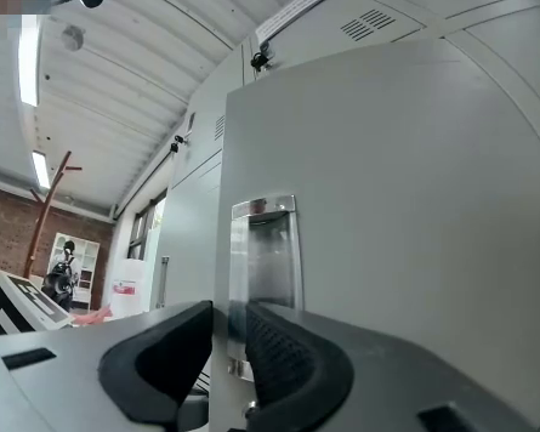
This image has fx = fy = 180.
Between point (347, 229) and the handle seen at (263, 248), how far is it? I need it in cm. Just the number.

5

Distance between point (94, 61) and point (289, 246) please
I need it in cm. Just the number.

223

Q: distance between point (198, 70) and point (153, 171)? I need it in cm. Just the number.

158

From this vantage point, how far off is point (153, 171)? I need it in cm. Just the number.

225

